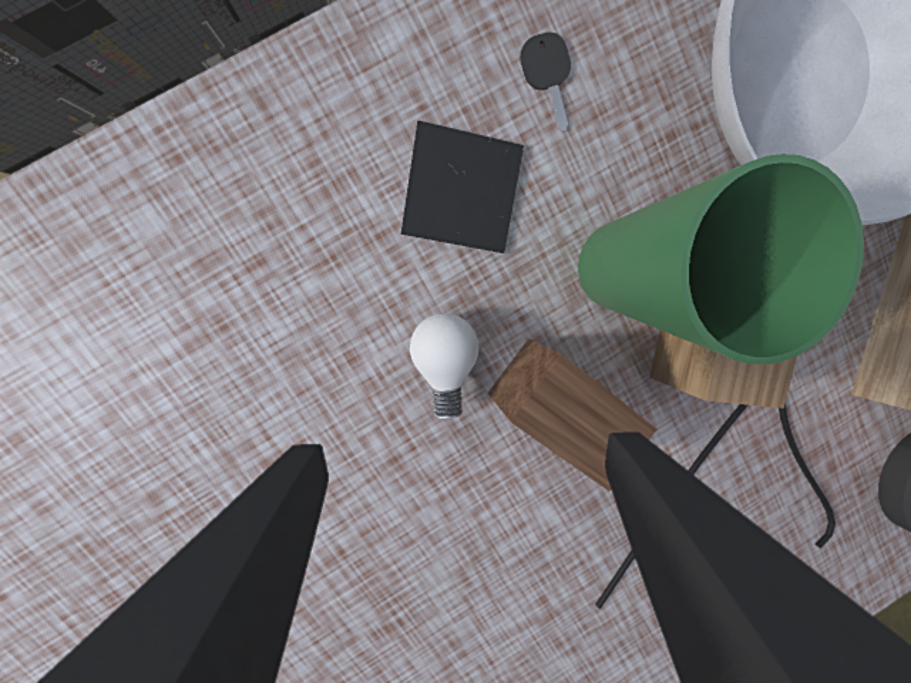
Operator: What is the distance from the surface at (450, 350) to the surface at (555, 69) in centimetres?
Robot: 17.1
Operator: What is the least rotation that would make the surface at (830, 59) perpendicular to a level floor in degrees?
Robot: 90
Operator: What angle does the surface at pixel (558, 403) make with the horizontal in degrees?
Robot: 0
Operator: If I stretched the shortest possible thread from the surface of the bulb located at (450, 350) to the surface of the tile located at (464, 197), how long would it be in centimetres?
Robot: 4.1
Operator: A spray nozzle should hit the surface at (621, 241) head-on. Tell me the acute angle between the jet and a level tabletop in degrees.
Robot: 6
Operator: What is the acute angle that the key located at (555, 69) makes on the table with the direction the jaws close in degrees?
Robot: 73
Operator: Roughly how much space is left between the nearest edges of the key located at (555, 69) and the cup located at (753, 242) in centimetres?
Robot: 6.0
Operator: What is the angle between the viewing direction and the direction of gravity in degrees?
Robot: 13
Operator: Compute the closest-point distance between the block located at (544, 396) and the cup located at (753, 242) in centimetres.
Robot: 3.8
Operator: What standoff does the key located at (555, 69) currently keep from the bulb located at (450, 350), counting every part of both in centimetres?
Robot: 12.4
